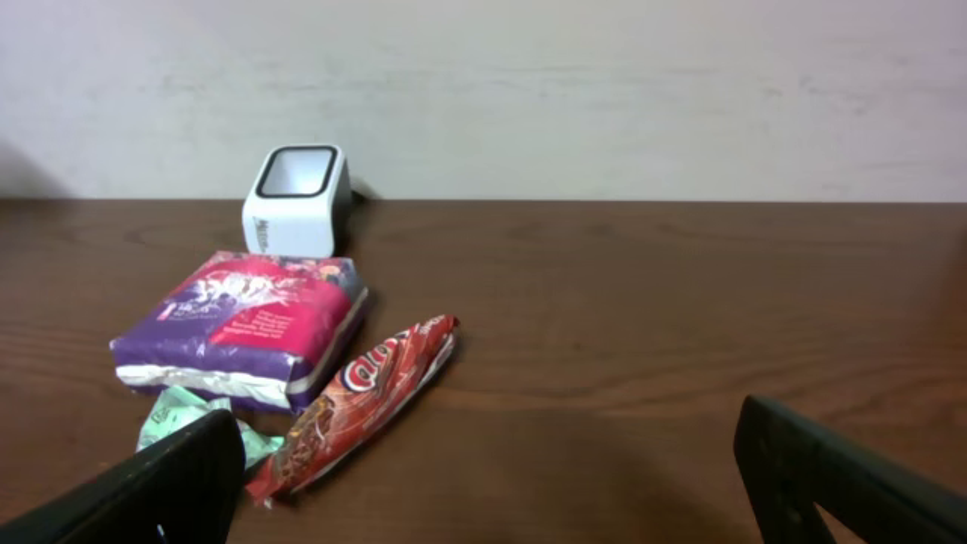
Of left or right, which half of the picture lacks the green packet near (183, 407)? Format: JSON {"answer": "right"}
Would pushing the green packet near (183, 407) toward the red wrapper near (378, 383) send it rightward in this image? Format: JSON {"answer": "yes"}
